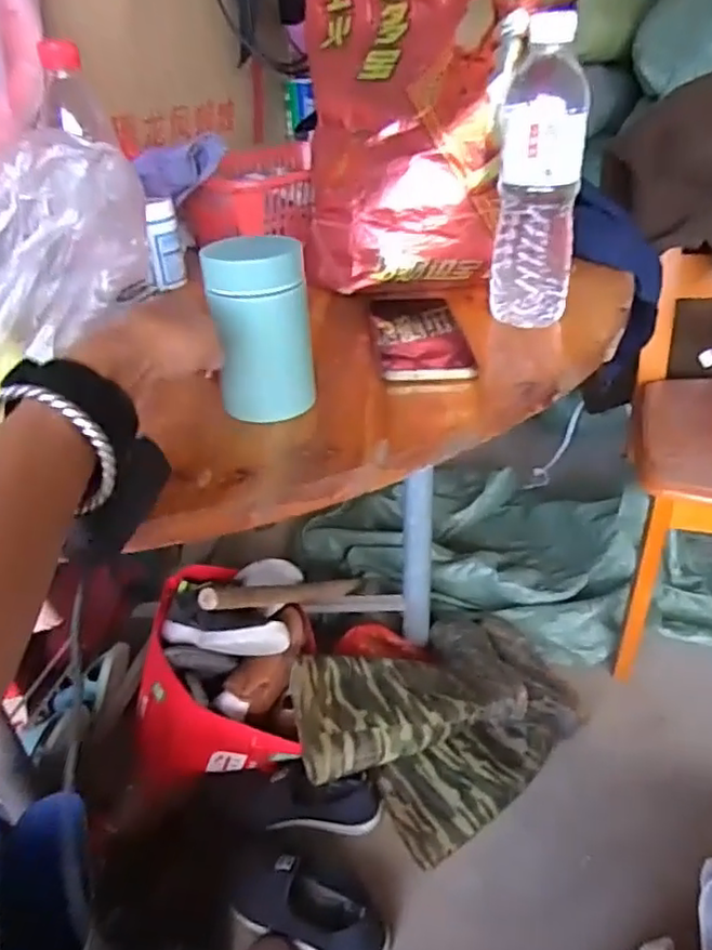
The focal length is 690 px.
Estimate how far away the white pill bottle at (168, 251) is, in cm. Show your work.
Edge pixels: (161, 198), (170, 290)
True size: about 10.2 cm
Size in pixels = sqrt((170 - 161)^2 + (290 - 198)^2) = 92 px
Distance from the camera = focal length * true size / size in pixels = 690 * 10.2 / 92 = 76.5 cm
